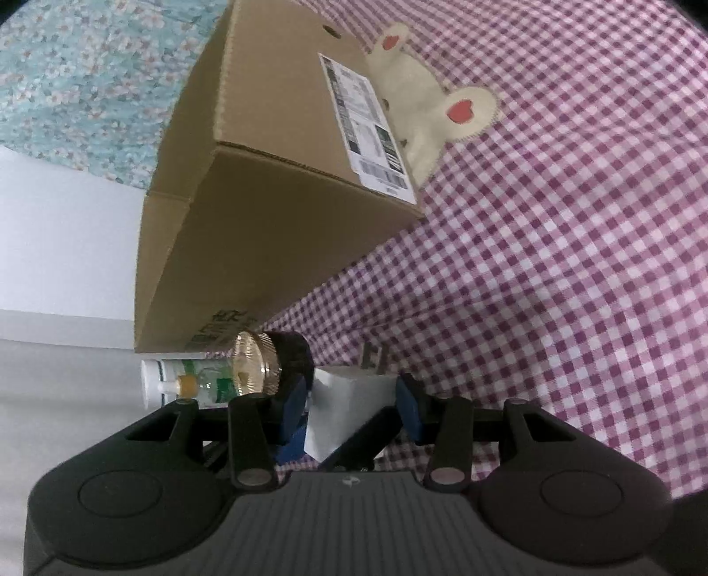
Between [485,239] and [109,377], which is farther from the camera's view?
[109,377]

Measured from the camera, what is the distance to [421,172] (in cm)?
16.9

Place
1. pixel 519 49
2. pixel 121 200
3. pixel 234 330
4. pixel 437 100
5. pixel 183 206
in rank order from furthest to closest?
pixel 121 200 → pixel 183 206 → pixel 234 330 → pixel 437 100 → pixel 519 49

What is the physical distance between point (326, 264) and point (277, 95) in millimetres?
103

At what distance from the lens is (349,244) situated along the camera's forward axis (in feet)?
0.585

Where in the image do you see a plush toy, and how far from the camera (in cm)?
[425,111], 16.7 cm

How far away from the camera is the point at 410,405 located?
4.12 inches

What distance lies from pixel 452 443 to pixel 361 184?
0.106m

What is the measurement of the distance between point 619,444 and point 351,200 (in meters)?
0.149

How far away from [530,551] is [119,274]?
1.048 m

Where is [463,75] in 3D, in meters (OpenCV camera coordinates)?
(0.062, -0.128, 0.147)

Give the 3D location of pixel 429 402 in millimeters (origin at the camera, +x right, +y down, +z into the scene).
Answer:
(25, 31, 101)

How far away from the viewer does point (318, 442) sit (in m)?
0.137

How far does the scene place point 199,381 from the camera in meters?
0.252

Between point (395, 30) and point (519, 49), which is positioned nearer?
point (519, 49)

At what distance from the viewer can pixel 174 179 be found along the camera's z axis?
347mm

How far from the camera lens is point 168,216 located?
0.368 m

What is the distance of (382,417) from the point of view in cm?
13.4
